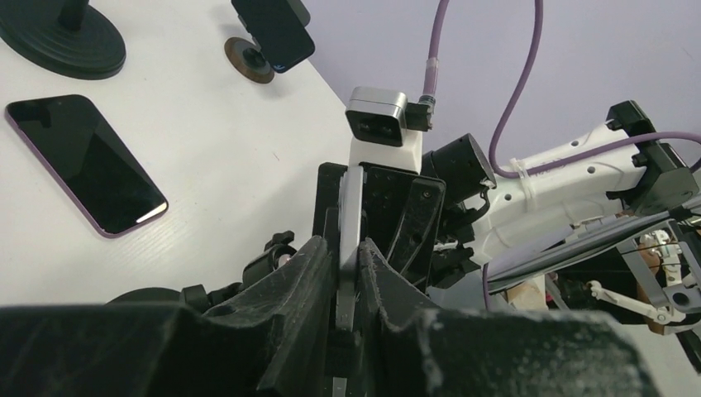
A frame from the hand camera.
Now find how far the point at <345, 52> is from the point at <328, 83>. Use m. ~0.081 m
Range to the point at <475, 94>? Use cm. About 72.5 cm.
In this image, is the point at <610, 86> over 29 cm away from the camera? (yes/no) Yes
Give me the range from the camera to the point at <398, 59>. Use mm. I'd say 746 mm.
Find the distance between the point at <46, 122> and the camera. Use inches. Estimated at 12.8 in.
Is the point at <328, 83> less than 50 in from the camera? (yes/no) Yes
